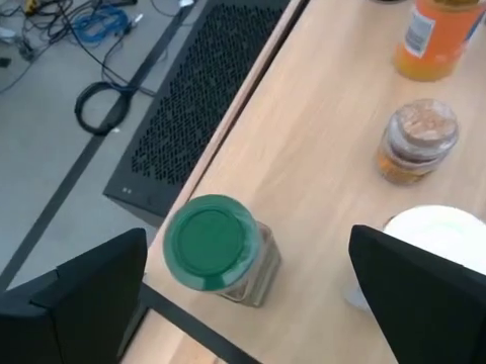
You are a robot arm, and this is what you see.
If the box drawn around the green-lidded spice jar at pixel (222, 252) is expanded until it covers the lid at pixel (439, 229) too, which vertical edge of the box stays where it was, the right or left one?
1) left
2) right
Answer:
1
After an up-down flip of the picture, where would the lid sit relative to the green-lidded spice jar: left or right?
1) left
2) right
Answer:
2
